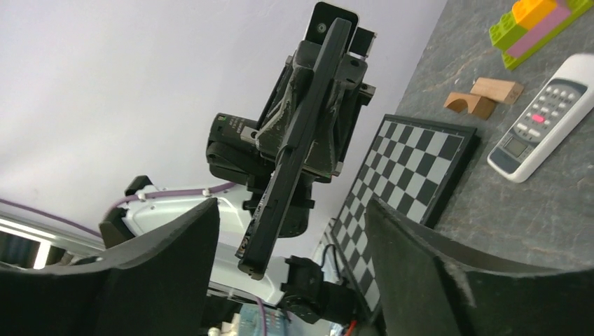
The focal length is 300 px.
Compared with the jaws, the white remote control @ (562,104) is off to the right.
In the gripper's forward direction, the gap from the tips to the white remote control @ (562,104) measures 15.0 centimetres.
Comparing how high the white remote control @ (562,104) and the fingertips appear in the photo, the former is higher.
